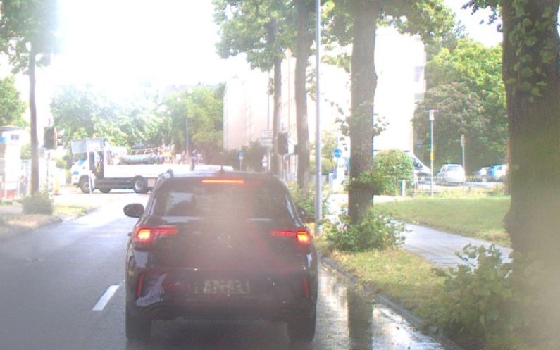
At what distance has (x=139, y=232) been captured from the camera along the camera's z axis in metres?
9.79

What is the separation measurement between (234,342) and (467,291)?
216cm

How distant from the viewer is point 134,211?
386 inches

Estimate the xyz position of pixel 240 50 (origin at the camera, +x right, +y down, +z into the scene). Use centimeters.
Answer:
(-159, -479, 4598)

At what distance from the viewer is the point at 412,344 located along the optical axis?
10.2m

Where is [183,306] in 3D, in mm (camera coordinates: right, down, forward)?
(-838, 1084, 9790)

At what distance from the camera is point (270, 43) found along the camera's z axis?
149 ft

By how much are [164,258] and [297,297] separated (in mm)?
1199

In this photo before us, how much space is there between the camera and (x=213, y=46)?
47144mm

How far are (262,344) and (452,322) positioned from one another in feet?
5.42

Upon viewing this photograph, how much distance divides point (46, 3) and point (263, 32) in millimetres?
13128

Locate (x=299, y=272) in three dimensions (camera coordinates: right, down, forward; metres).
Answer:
(0.16, 0.81, 9.92)

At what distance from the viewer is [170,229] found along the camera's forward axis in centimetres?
980

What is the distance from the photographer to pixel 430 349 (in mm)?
9924

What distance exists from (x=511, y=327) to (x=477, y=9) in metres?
15.1

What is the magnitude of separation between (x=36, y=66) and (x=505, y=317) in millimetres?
29592

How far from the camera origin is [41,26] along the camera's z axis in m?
31.2

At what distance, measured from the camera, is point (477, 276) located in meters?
10.1
